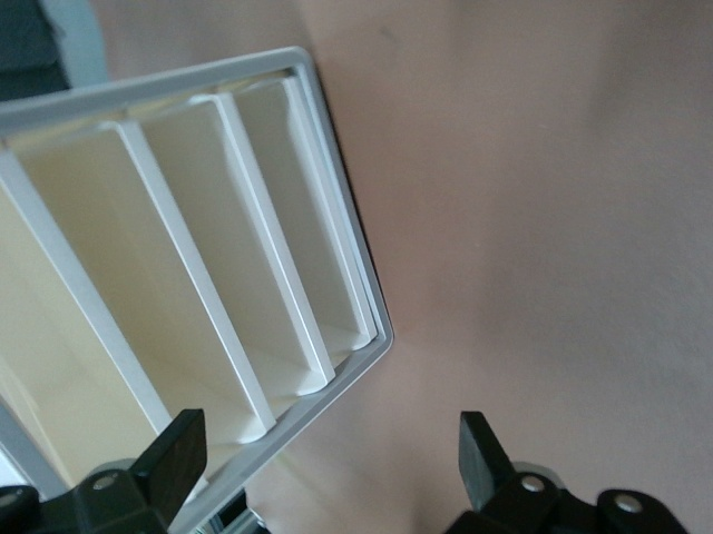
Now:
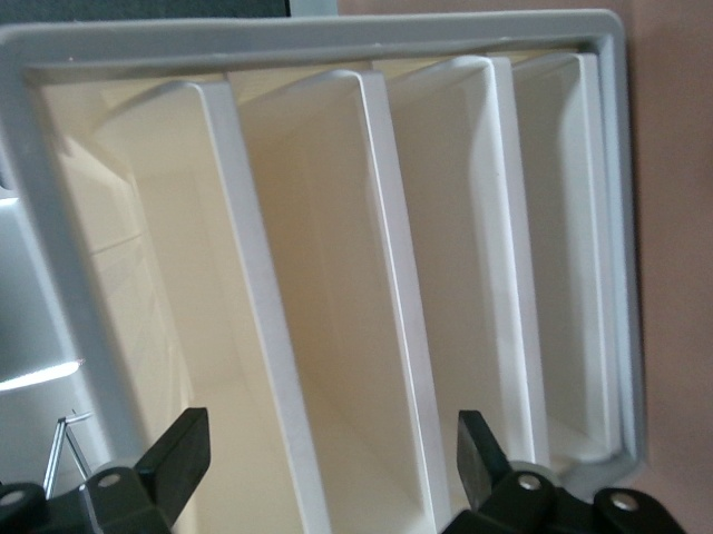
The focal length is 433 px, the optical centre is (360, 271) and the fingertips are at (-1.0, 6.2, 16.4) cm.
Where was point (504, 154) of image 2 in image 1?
[243, 161]
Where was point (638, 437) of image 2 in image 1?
[385, 323]
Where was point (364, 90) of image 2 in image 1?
[126, 135]
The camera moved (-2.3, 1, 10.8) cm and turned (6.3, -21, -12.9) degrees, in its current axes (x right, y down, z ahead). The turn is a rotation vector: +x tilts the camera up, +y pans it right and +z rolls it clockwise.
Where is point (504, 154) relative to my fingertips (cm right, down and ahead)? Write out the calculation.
In image 1: (243, 161)
Lens distortion: small
With the camera's turn undone = (243, 161) rotated by (-6.3, 21, 12.9) degrees = (425, 208)
Shift in x = 425 - 504 = -79 px
Pixels from centre = 425 - 360 = 65 px
Depth = (focal length × move right - pixels from centre × move ahead) / shift = (433 × (-2.3) - 65 × 10.8) / (-79) = (-995.9 - 702) / (-79) = -1697.9 / (-79) = 21.5 cm
Right of the camera = (x - centre x) × depth / focal length = (504 - 360) × 21.5 / 433 = 7.2 cm
Down from the camera = (y - centre y) × depth / focal length = (154 - 271) × 21.5 / 433 = -5.8 cm
From the fingertips = (right, down, depth) - fingertips = (7.2, -5.8, 21.5) - (-1.0, 6.2, 16.4) = (8.2, -12.0, 5.1) cm
Is that point where the fingertips would close? no
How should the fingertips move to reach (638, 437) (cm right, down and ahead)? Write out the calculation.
In image 1: (385, 323)
Lens distortion: small
With the camera's turn undone = (385, 323) rotated by (-6.3, 21, 12.9) degrees = (536, 403)
Shift in x = 536 - 638 = -102 px
Pixels from centre = 536 - 360 = 176 px
Depth = (focal length × move right - pixels from centre × move ahead) / shift = (433 × (-2.3) - 176 × 10.8) / (-102) = (-995.9 - 1900.8) / (-102) = -2896.7 / (-102) = 28.4 cm
Right of the camera ≈ 18.5 cm
Down from the camera ≈ 11.0 cm
From the fingertips = (right, down, depth) - fingertips = (18.5, 11.0, 28.4) - (-1.0, 6.2, 16.4) = (19.5, 4.8, 12.0) cm
Is that point where the fingertips would close? no
